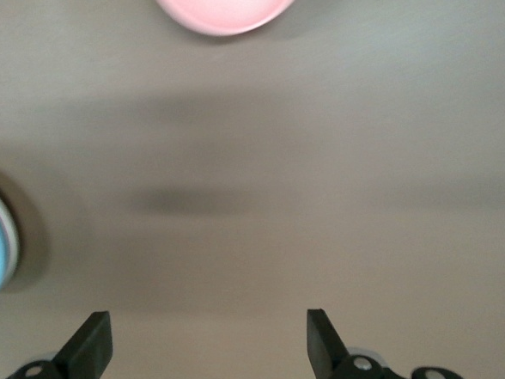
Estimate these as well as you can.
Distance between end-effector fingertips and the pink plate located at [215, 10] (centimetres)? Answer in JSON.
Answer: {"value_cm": 26.3}
